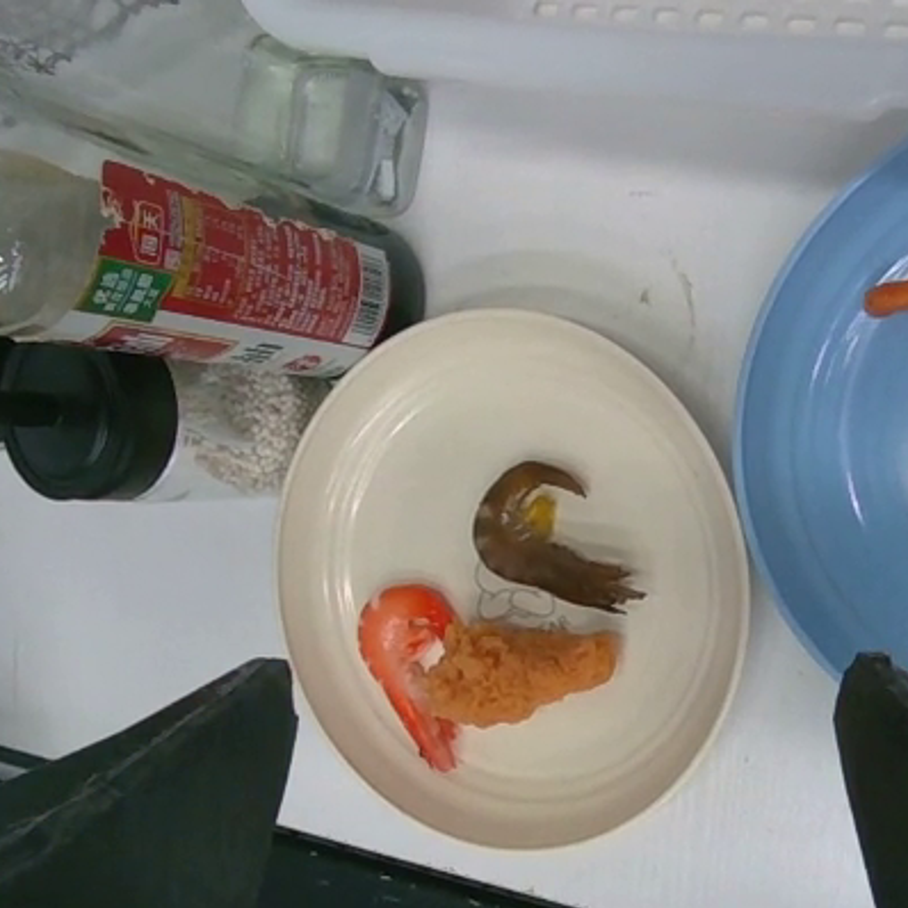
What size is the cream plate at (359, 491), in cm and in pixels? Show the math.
Physical size ≈ 19.9 cm
Edge pixels: (513, 311), (513, 849)
Apparent size = 849 − 311 = 538 px
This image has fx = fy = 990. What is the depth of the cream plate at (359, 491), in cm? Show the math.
Depth = focal length × physical size ÷ apparent size = 990 × 19.9 ÷ 538 = 36.6 cm
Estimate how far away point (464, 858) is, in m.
0.407
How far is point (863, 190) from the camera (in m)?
0.293
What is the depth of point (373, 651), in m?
0.399
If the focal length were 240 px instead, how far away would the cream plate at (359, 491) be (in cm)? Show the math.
Depth = focal length × physical size ÷ apparent size = 240 × 19.9 ÷ 538 = 8.9 cm
